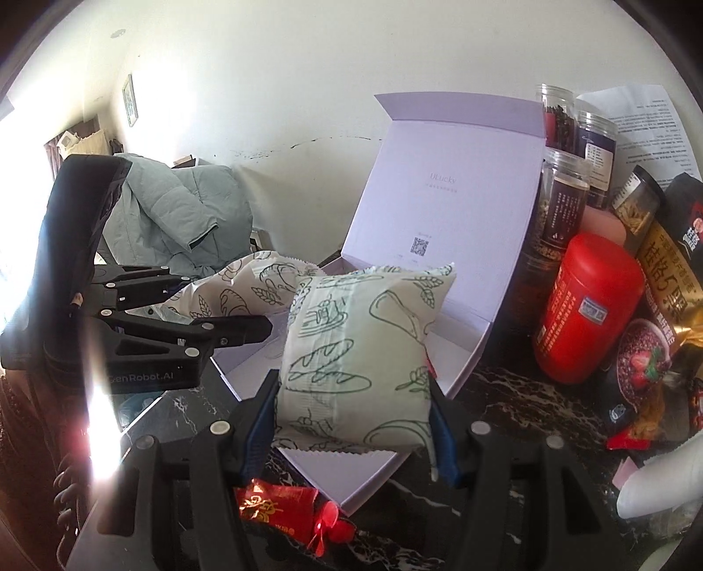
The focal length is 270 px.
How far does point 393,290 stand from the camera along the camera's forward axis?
10.6 centimetres

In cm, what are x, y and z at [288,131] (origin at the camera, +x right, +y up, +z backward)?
(-15.2, 42.8, -56.0)

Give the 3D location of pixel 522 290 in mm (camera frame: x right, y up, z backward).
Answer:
(205, 17, -273)

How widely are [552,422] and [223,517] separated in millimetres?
307

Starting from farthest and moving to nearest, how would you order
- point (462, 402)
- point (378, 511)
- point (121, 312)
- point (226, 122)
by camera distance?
point (226, 122), point (462, 402), point (378, 511), point (121, 312)

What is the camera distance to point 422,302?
109 millimetres

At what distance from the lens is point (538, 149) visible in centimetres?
21.0

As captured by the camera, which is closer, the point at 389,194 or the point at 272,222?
the point at 389,194

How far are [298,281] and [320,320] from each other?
0.048m

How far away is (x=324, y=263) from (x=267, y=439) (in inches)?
16.45

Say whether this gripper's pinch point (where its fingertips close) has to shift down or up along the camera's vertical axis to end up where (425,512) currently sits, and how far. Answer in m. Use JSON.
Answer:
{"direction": "down", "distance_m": 0.141}

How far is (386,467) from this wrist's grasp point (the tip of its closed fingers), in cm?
9.3

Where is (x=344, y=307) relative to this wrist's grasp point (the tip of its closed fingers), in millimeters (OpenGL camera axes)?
(-3, 35, 22)

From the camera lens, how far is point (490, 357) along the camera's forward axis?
288 mm

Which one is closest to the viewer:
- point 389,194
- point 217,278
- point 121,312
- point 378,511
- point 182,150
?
point 121,312

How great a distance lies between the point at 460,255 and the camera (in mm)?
275

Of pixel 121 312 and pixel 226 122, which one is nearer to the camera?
pixel 121 312

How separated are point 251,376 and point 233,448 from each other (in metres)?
0.252

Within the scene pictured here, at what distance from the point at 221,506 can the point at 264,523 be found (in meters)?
0.180

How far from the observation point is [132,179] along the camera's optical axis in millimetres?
534

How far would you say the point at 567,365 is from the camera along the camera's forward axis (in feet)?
0.716

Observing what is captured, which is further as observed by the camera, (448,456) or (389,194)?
(389,194)

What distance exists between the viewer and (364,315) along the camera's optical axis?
102 millimetres

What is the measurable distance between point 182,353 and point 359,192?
1.740 ft

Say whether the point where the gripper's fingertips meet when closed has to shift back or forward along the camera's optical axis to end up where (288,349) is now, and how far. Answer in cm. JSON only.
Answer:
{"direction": "back", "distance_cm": 2.6}

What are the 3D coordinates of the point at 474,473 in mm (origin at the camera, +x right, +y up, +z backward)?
(35, -47, -58)

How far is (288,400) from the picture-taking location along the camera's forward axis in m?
0.093
